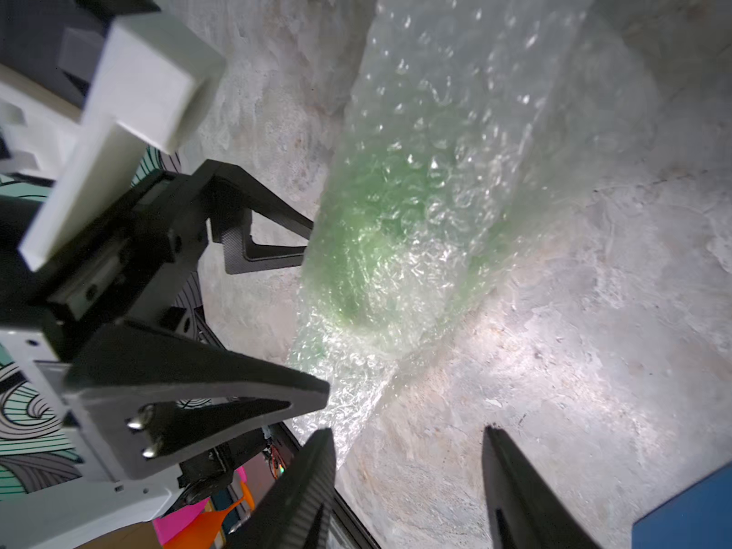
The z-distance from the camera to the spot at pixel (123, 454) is 0.125 m.
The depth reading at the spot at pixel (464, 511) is 0.239 m.
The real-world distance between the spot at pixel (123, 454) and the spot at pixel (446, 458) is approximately 0.206 m.
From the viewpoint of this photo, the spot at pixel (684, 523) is 0.120 m away.
